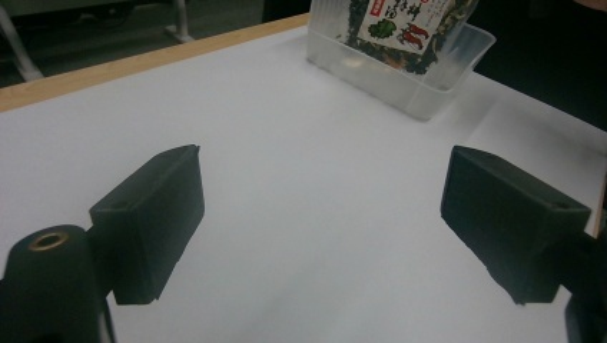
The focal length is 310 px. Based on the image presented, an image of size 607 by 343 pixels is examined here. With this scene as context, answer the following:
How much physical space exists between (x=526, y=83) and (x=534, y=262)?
2.031 feet

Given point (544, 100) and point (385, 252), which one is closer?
point (385, 252)

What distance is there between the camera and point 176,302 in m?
0.207

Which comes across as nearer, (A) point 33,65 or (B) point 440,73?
(B) point 440,73

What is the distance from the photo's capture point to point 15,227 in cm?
22.4

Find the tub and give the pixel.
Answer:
[430,82]

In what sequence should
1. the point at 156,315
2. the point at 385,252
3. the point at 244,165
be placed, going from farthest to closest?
1. the point at 244,165
2. the point at 385,252
3. the point at 156,315

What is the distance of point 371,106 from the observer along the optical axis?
41.7 cm

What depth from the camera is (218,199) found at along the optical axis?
0.892 feet

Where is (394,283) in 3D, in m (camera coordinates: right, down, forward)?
(0.073, 0.089, 0.243)

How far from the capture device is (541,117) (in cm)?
47.9

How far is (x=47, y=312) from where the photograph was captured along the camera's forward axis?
4.6 centimetres

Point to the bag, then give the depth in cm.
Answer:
(401, 27), 40.2 cm

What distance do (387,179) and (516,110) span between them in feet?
1.006

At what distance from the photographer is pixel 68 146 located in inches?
11.20

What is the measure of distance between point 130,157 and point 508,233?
29.9 cm

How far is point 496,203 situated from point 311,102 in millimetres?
335

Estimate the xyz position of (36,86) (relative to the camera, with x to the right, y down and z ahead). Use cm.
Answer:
(-31.1, -9.9, 36.0)

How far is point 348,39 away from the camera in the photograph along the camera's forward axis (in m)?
0.452
